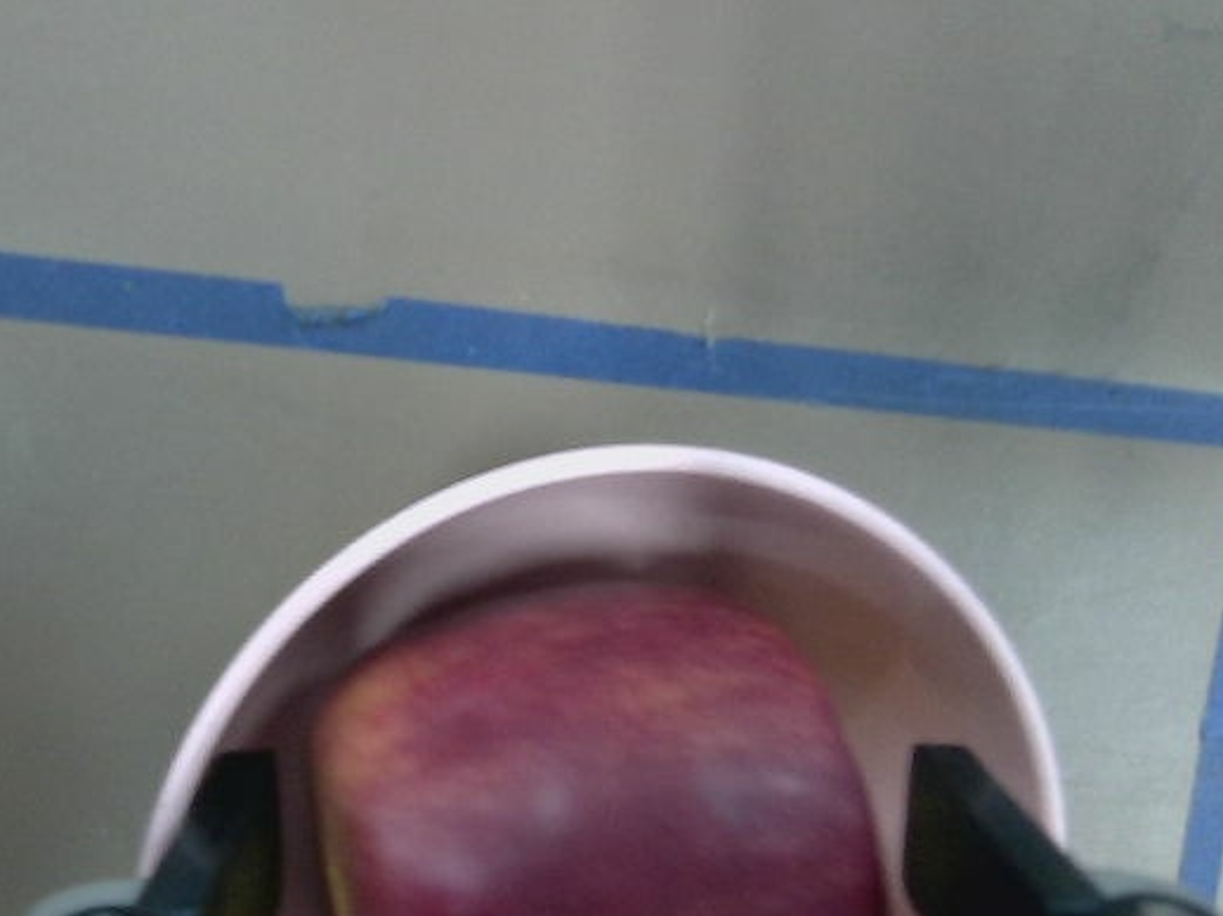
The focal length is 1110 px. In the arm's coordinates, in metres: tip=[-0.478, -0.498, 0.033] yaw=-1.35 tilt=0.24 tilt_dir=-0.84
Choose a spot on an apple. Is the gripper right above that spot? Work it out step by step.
Apple: at (600, 843)
Where the gripper would land: (587, 790)
Offset right in the image ≈ -0.005 m
Offset up in the image ≈ 0.002 m
Image right, in the arm's axes = (cos(yaw), sin(yaw)) = (cos(-1.35), sin(-1.35)) = (0.219, -0.976)
Image up, in the arm's axes = (-sin(yaw), cos(yaw)) = (0.976, 0.219)
Move = offset right * image right + offset up * image up = -0.005 * (0.219, -0.976) + 0.002 * (0.976, 0.219) = (0.001, 0.005) m
Target = tip + move = (-0.478, -0.498) + (0.001, 0.005) = (-0.477, -0.493) m
Length of the move = sqrt(0.001^2 + 0.005^2) = 0.005 m
Lined up (within 0.02 m)? 0.005 < 0.02, so yes
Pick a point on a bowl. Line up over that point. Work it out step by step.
Bowl: at (917, 662)
Where the gripper would land: (587, 790)
Offset right in the image ≈ 0.068 m
Offset up in the image ≈ 0.009 m
Image right, in the arm's axes = (cos(yaw), sin(yaw)) = (cos(-1.35), sin(-1.35)) = (0.219, -0.976)
Image up, in the arm's axes = (-sin(yaw), cos(yaw)) = (0.976, 0.219)
Move = offset right * image right + offset up * image up = 0.068 * (0.219, -0.976) + 0.009 * (0.976, 0.219) = (0.024, -0.064) m
Target = tip + move = (-0.478, -0.498) + (0.024, -0.064) = (-0.454, -0.562) m
Length of the move = sqrt(0.024^2 + (-0.064)^2) = 0.068 m
Already lined up (within 0.02 m)? 0.068 >= 0.02, so no
